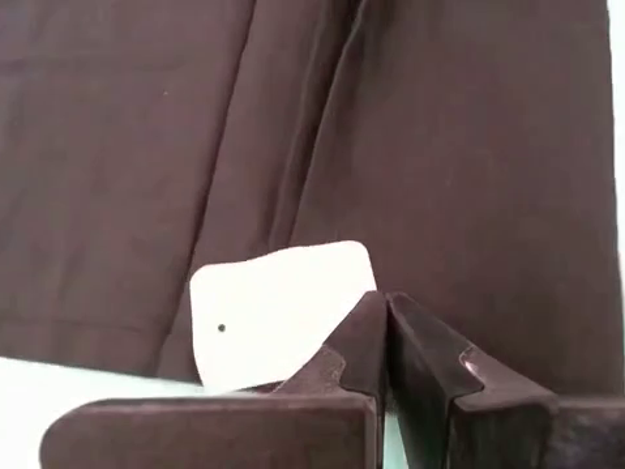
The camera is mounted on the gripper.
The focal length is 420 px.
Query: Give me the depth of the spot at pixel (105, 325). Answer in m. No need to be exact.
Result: 0.15
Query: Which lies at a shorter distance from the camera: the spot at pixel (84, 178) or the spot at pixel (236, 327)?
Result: spot at pixel (236, 327)
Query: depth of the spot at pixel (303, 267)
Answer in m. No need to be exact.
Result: 0.14
